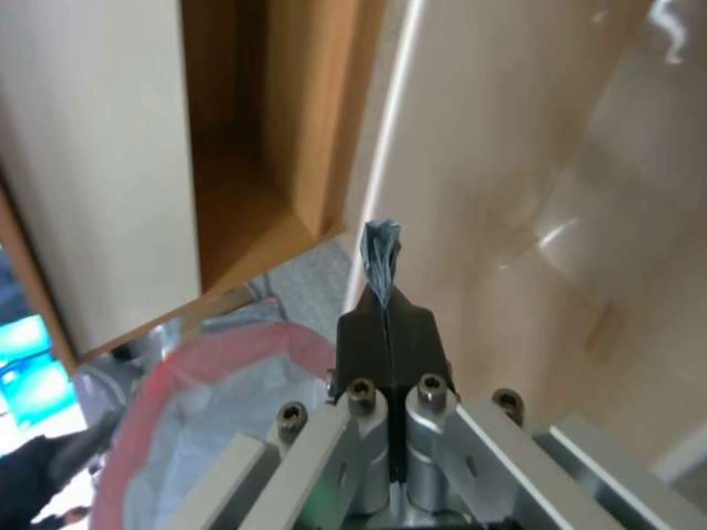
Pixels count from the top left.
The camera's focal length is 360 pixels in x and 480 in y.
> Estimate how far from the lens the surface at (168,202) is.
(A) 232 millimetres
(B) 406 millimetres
B
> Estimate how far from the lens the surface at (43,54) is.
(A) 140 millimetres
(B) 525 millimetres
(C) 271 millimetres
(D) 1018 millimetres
C
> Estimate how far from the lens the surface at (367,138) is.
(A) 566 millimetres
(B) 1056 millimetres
A
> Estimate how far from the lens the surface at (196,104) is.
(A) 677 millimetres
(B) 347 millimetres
A
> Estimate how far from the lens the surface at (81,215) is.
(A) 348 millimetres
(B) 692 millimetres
A
